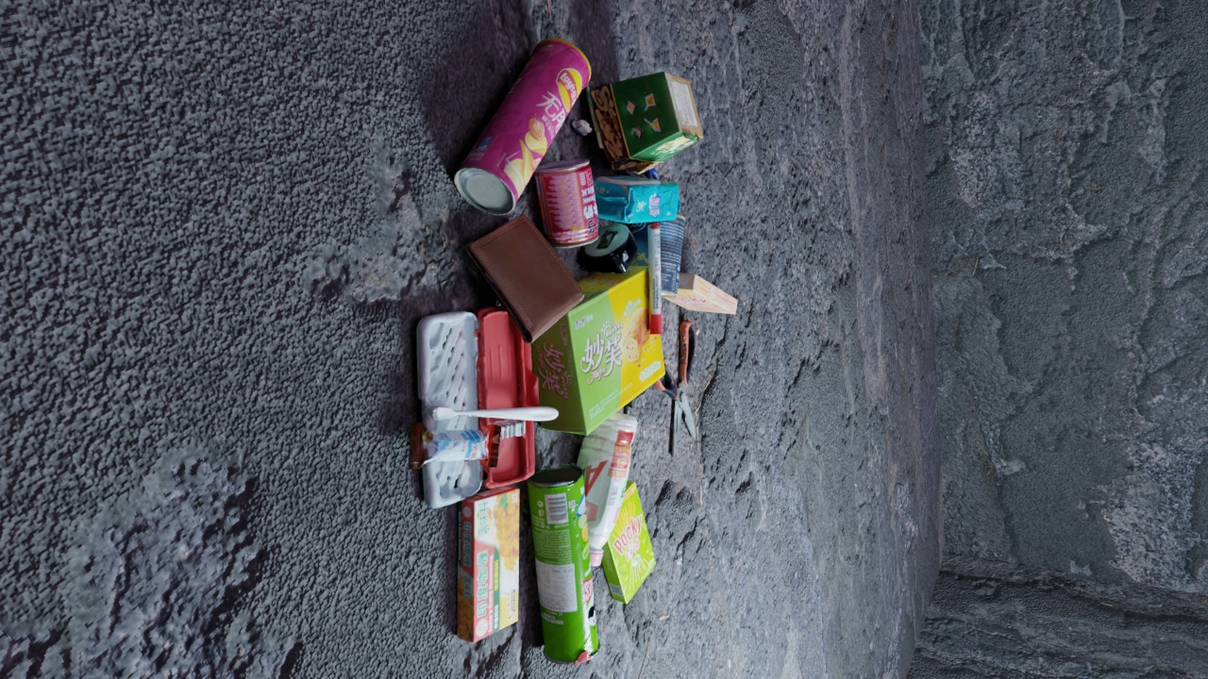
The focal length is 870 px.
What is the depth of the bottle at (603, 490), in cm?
111.7
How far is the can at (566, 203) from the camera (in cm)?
101.8
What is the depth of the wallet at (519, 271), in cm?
94.2
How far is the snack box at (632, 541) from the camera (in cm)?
120.9
